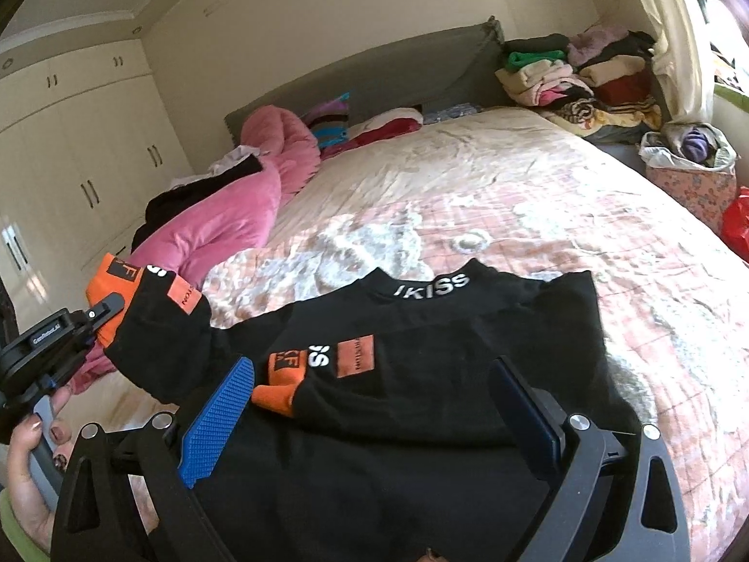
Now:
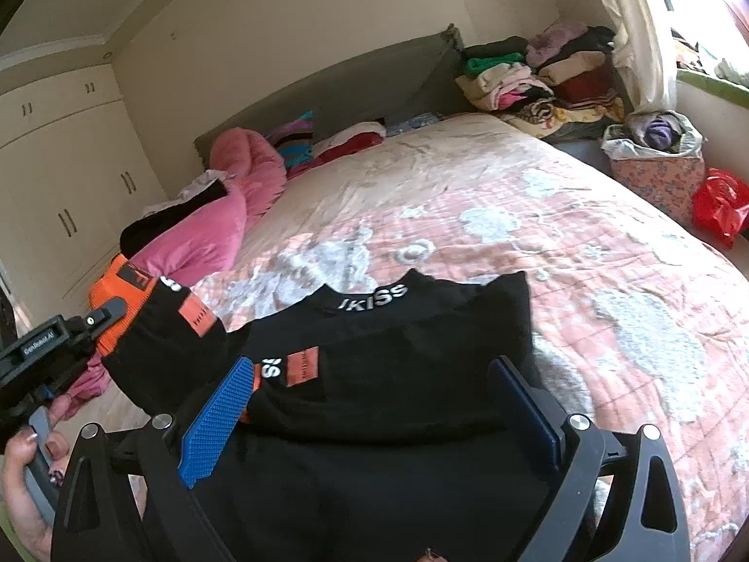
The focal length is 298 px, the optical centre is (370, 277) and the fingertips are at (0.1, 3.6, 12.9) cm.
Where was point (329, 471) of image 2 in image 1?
[390, 474]
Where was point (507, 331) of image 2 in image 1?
[577, 331]
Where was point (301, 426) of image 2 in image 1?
[356, 423]
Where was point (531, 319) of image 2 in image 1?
[600, 320]
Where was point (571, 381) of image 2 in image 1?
[637, 386]
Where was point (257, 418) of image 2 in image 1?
[303, 412]
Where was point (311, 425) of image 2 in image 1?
[367, 422]
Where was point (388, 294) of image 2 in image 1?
[450, 283]
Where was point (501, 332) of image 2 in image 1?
[570, 331]
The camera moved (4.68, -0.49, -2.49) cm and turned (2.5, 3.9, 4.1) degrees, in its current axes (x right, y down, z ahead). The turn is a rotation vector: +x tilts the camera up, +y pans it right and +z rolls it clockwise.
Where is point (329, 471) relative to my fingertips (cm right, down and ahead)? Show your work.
Same point in image 1: (390, 474)
Lens distortion: too large to triangulate
Estimated depth ≈ 20.3 cm
Right of the camera ≈ -3.4 cm
Down from the camera ≈ 15.8 cm
Offset = (right, down, depth) - fingertips = (-3.4, 15.8, 20.3) - (0.1, 3.6, 12.9) = (-3.5, 12.2, 7.4) cm
Between the fingers? no
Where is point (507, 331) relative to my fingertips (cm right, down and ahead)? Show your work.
Same point in image 1: (577, 331)
Lens distortion: too large to triangulate
Estimated depth ≈ 24.4 cm
Right of the camera ≈ 12.3 cm
Down from the camera ≈ 4.9 cm
Offset = (right, down, depth) - fingertips = (12.3, 4.9, 24.4) - (0.1, 3.6, 12.9) = (12.2, 1.3, 11.5) cm
Between the fingers? no
